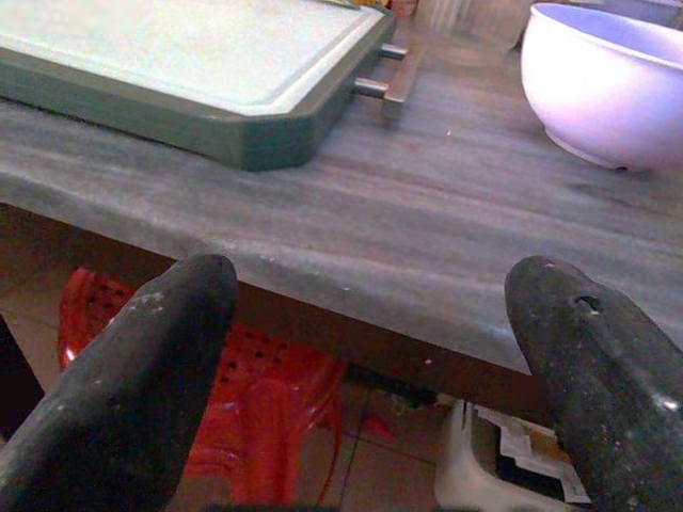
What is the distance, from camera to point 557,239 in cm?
17.9

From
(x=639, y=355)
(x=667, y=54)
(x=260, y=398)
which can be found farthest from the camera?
(x=260, y=398)

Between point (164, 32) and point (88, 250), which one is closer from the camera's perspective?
point (88, 250)

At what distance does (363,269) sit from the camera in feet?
0.484

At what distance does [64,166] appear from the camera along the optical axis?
0.528 ft

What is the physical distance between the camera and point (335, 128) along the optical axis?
0.721 ft

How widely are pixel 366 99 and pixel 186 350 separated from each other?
215mm

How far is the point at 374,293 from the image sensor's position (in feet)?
0.466

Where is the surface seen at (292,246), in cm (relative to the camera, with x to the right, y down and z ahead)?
(-1.7, -0.3, 14.9)

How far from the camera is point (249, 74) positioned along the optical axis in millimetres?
203

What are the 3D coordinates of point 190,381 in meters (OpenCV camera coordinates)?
(-0.026, 0.021, 0.073)

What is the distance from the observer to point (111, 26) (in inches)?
8.67

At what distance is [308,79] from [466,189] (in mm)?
91

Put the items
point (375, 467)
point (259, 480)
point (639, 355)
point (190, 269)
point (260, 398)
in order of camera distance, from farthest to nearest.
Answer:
point (375, 467) → point (259, 480) → point (260, 398) → point (190, 269) → point (639, 355)

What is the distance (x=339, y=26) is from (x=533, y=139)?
147 millimetres

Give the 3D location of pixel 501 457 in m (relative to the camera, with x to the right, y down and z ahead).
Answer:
(0.228, 0.292, 0.625)

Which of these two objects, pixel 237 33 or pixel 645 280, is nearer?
pixel 645 280

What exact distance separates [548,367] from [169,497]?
70mm

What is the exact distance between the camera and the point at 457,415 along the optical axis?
2.573 feet

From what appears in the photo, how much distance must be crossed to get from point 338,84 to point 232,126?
71 millimetres

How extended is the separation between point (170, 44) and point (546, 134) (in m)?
0.214

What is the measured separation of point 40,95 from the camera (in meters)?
0.177
